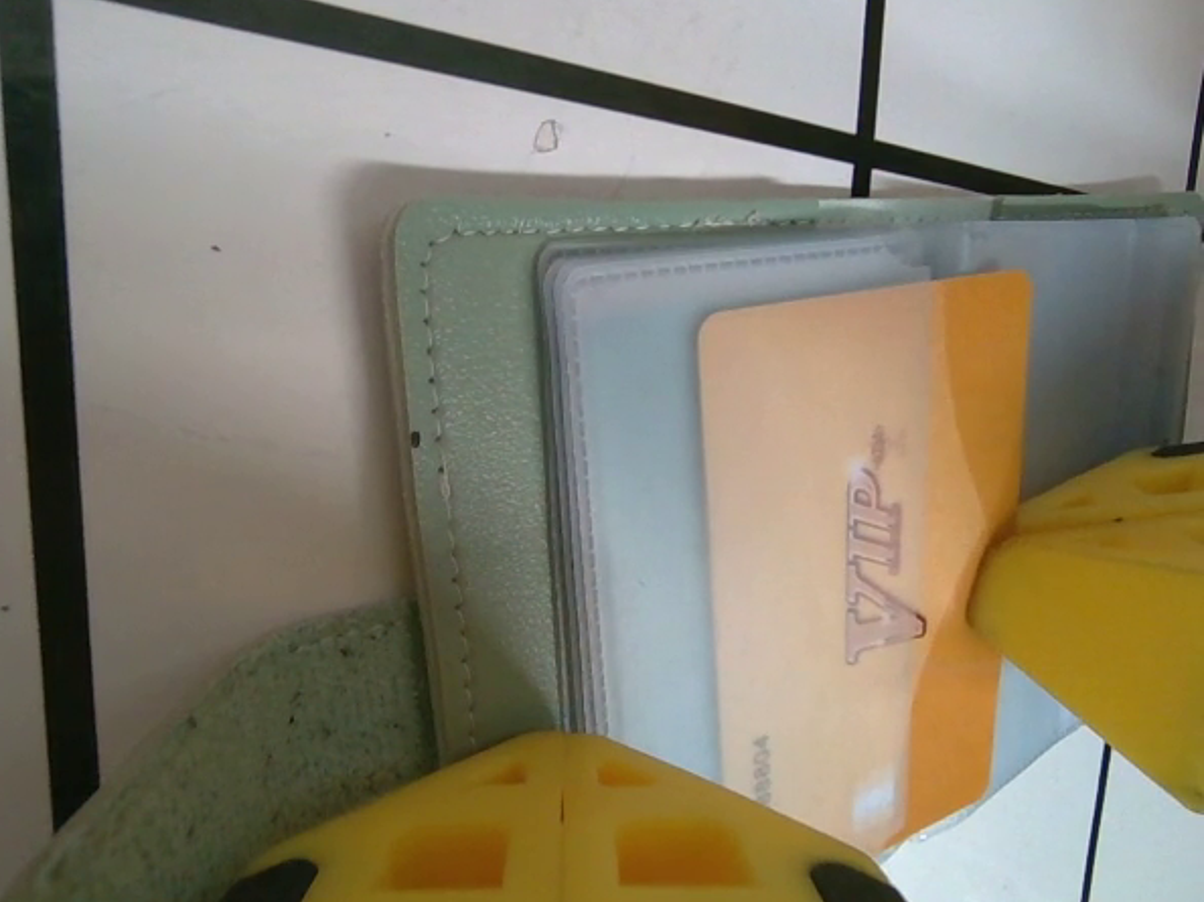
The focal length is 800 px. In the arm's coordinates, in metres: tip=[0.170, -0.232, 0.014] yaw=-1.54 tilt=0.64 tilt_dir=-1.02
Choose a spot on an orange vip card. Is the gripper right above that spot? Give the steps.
Orange vip card: pixel (864, 414)
Spot straight below the gripper: (537, 751)
Gap right in the picture ~ 0.043 m
Gap up in the picture ~ 0.041 m
Picture right, in the arm's axes = (cos(yaw), sin(yaw)) = (cos(-1.54), sin(-1.54)) = (0.031, -1.000)
Picture up, in the arm's axes = (-sin(yaw), cos(yaw)) = (1.000, 0.031)
Move = gap right * picture right + gap up * picture up = 0.043 * (0.031, -1.000) + 0.041 * (1.000, 0.031) = (0.042, -0.042) m
Goal = tip + move = (0.170, -0.232) + (0.042, -0.042) = (0.212, -0.274) m
Length of the move = sqrt(0.042**2 + (-0.042)**2) = 0.059 m
Lined up (within 0.02 m)? 0.059 >= 0.02, so no
